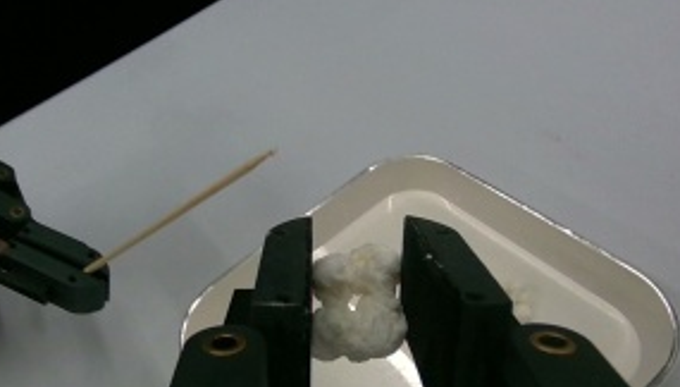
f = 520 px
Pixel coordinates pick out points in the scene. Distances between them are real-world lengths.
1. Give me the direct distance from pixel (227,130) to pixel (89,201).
0.105 meters
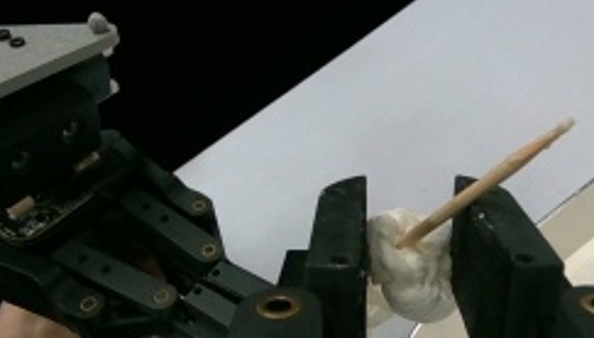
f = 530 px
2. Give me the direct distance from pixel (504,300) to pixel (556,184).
0.184 meters
